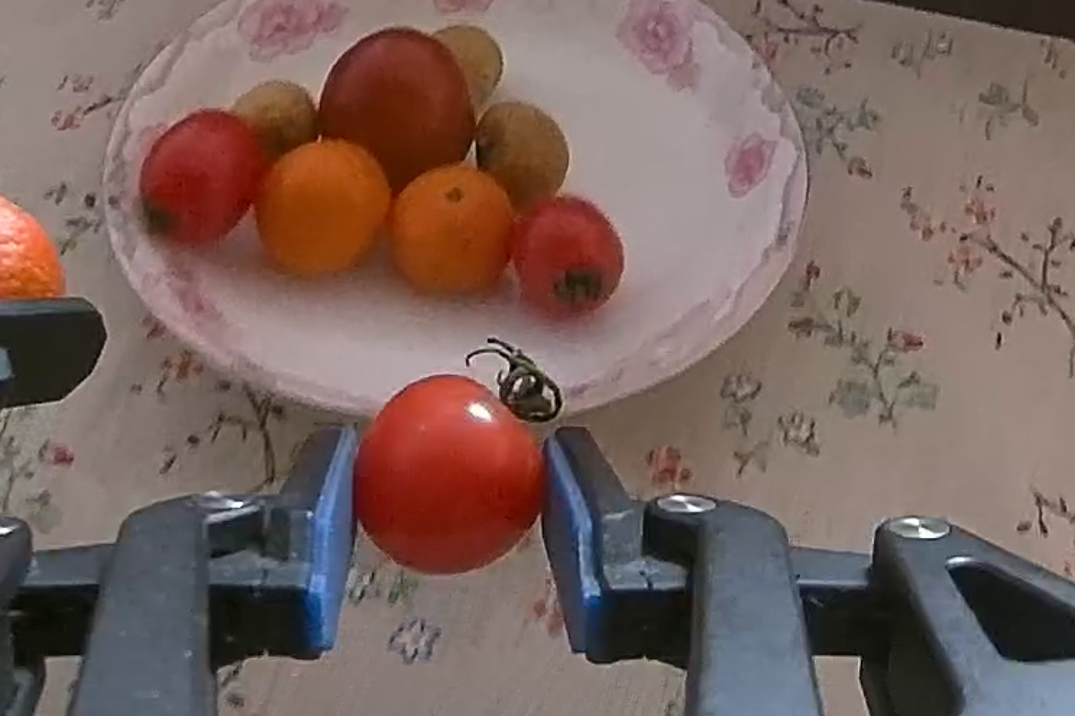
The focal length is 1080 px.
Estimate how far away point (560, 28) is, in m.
0.34
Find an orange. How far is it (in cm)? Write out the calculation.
Location: (321, 204)
Edges: (292, 272), (348, 142)
Span in pixels = sqrt((348 - 292)^2 + (272 - 142)^2) = 142 px
Actual span ≈ 3.5 cm
Depth = focal length * actual span / span in pixels = 1080 * 3.5 / 142 = 26.6 cm
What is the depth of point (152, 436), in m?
0.25
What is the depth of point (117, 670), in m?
0.07
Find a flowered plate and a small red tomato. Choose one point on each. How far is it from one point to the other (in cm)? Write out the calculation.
Flowered plate: at (683, 132), depth ≈ 30.2 cm
Small red tomato: at (200, 171), depth ≈ 25.9 cm
Gap across the image ≈ 12.8 cm
Depth gap = 30.2 - 25.9 = 4.3 cm
Straight-line distance = sqrt(gap across the image^2 + depth gap^2) = sqrt(12.8^2 + 4.3^2) = 13.5 cm
